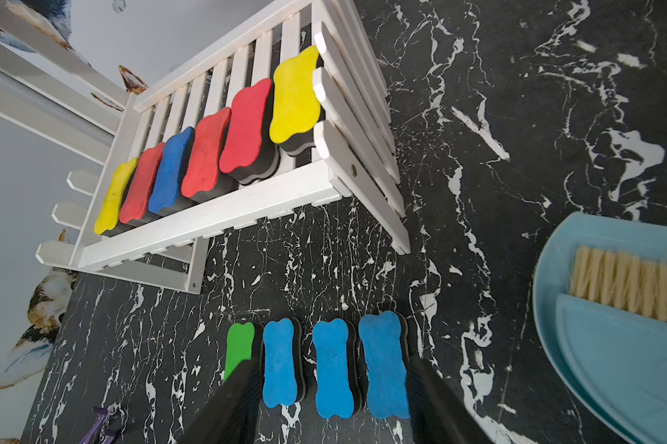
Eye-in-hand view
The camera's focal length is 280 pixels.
Operator: I want to point straight at the dustpan at x=663, y=381. In my camera view, up or down?
[1] up
[2] down
Robot: 2
Operator: How big is the sideways gap from the hand to the dustpan at x=663, y=381, and which way?
[1] 0.184 m to the right
[2] 0.184 m to the left
Robot: 1
Operator: How far away along the pointing direction is the dustpan at x=663, y=381 from the gripper fingertips?
[1] 0.070 m
[2] 0.119 m
[3] 0.025 m
[4] 0.042 m
Robot: 4
Operator: Gripper pointing at the blue eraser at x=381, y=328 with under 0.05 m of offset from its axis?
[1] Yes
[2] No
Robot: 2
Operator: Find the depth of the blue eraser at x=381, y=328.
[1] 0.398 m
[2] 0.238 m
Robot: 2
